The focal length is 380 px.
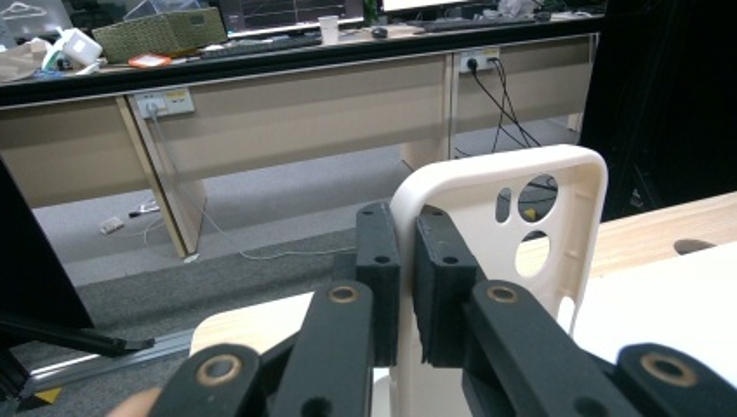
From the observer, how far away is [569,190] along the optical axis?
17.6cm

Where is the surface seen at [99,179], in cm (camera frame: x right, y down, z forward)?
(-95.8, -10.5, 133.6)

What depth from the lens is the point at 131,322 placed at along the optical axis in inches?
50.16

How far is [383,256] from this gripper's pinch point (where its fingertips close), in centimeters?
3.1

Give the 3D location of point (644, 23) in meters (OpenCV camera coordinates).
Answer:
(0.807, -0.544, 1.093)

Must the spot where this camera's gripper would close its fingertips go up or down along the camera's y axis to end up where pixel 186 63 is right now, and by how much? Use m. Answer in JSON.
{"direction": "up", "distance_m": 0.341}

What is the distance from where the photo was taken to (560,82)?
1.63m

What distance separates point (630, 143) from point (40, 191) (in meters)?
2.01

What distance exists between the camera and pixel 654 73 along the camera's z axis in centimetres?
112.3

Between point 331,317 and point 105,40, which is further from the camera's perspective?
point 105,40

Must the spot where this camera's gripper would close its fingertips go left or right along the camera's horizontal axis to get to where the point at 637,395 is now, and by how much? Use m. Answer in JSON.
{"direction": "right", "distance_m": 0.028}

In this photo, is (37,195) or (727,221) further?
(37,195)

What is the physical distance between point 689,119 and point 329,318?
1.48m

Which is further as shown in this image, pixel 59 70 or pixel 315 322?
pixel 59 70

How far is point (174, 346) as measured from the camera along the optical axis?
1141 mm

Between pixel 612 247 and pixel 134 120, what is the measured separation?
4.603ft

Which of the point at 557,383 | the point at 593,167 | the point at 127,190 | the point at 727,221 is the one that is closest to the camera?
the point at 557,383

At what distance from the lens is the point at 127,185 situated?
4.508ft

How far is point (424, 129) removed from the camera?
5.365ft

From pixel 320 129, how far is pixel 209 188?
0.97 meters

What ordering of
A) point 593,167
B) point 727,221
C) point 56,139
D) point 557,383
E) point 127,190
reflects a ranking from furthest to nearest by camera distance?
point 127,190
point 56,139
point 727,221
point 593,167
point 557,383

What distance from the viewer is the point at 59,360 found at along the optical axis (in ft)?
3.64

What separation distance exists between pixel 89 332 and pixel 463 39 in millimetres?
1333

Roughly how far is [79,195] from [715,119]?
2059 millimetres

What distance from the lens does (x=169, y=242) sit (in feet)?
5.52

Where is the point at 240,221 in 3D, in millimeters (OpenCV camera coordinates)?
(-614, 59, 1817)

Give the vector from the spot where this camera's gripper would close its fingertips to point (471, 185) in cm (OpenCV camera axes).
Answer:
(2.5, -1.6, 1.2)
